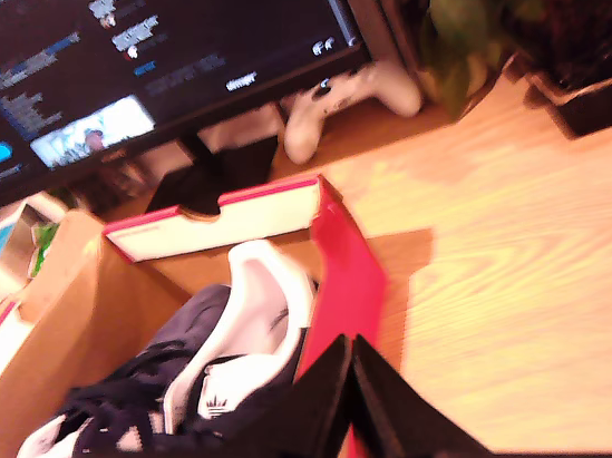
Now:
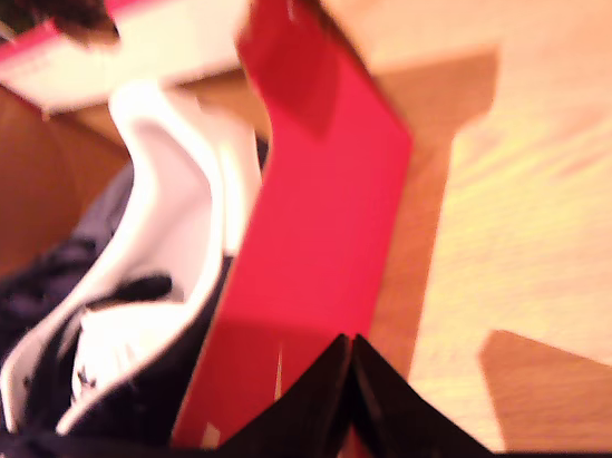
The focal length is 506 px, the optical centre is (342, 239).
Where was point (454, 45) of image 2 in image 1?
[406, 225]
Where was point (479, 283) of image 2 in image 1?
[433, 355]
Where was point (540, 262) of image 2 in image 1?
[465, 340]
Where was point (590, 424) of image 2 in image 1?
[498, 418]
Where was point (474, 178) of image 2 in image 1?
[425, 299]
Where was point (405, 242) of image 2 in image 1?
[386, 337]
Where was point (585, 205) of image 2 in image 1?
[486, 309]
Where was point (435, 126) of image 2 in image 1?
[399, 270]
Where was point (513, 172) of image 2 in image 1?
[446, 294]
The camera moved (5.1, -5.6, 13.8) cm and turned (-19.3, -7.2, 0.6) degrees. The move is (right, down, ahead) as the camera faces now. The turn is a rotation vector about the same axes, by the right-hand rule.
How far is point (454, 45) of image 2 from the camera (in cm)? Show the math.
Match in image 1: (406, 225)
Lens distortion: small
Without the rotation = (406, 225) rotated by (19.3, 7.2, -0.6) degrees = (479, 42)
Parallax in x = 479 - 454 = 25 px
Pixels from centre = 479 - 342 = 137 px
Depth = (focal length * move right - pixels from centre * move ahead) / parallax = (506 * 5.1 - 137 * 13.8) / 25 = (2580.6 - 1890.6) / 25 = 690 / 25 = 27.6 cm
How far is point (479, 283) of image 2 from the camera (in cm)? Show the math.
Match in image 1: (433, 355)
Lens distortion: small
Without the rotation = (433, 355) rotated by (19.3, 7.2, -0.6) degrees = (499, 182)
Parallax in y = 182 - 283 = -101 px
Pixels from centre = 182 - 239 = -57 px
Depth = (focal length * move down - pixels from centre * move ahead) / parallax = (506 * (-5.6) - (-57) * 13.8) / (-101) = (-2833.6 - (-786.6)) / (-101) = -2047 / (-101) = 20.3 cm
